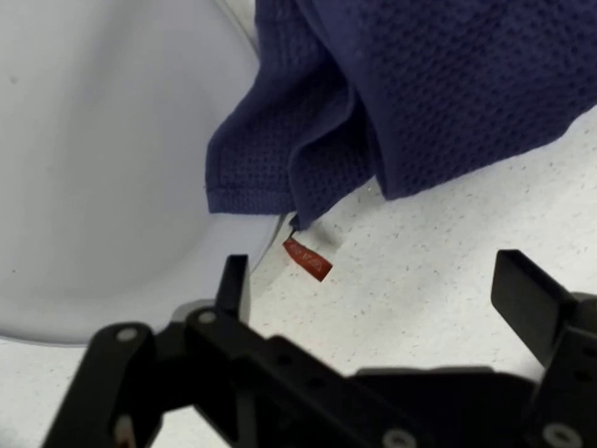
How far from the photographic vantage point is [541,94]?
0.182m

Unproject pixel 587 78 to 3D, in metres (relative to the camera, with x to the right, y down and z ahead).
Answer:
(0.111, -0.056, 0.177)

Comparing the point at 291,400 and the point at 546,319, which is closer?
the point at 291,400

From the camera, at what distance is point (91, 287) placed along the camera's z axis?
0.951 ft

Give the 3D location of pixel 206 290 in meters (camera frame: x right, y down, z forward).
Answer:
(-0.059, 0.043, 0.291)

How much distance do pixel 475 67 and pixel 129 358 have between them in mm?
161

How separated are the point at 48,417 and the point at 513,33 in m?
0.420

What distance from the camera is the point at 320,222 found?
0.917 feet

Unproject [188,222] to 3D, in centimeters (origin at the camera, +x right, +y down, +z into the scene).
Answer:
(-6.5, -0.1, 26.7)

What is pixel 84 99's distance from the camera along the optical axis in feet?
0.724

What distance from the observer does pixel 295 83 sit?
0.190 meters

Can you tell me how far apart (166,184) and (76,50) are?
7.9 centimetres

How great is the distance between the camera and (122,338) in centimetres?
10.3

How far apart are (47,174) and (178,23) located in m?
0.112

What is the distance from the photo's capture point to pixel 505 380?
9.2 centimetres

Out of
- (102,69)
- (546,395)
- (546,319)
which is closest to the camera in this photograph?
(546,395)

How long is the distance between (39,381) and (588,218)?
1.333 feet

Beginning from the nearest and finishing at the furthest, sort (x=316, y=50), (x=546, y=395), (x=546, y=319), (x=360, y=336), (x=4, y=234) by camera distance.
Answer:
1. (x=546, y=395)
2. (x=546, y=319)
3. (x=316, y=50)
4. (x=4, y=234)
5. (x=360, y=336)

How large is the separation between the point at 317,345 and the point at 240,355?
26.1 centimetres

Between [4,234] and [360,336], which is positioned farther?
[360,336]

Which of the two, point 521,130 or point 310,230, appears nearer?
point 521,130

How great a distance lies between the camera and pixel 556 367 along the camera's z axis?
8.6 centimetres

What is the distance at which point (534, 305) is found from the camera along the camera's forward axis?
0.135 metres
